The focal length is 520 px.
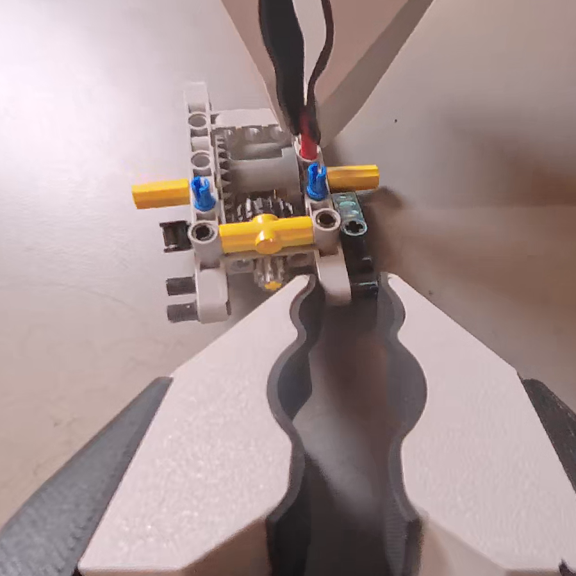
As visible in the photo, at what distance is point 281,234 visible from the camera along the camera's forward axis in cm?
13.9

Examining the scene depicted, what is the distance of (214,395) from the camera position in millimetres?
92

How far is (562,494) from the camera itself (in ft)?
0.220

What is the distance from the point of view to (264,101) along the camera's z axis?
0.189m

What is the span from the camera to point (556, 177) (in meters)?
0.157

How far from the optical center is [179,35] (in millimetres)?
207

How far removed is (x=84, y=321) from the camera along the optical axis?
0.169 m

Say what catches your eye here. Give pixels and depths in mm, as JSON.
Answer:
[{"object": "red pin", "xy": [307, 143], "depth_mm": 152}]
